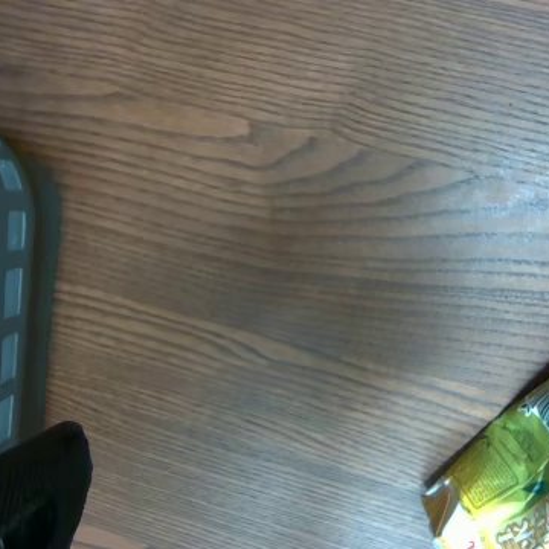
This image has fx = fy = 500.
**Question:** Tell me how much farther the gripper must advance to line up with the green packet. Measure in meters. Number only.
**Answer:** 0.110

**Question:** You're trying to reach the green packet. Move left or right?
**Answer:** right

**Question:** In the camera on the hand, the green packet is how much up or down from the gripper center line in meters?
**Answer:** 0.144 down

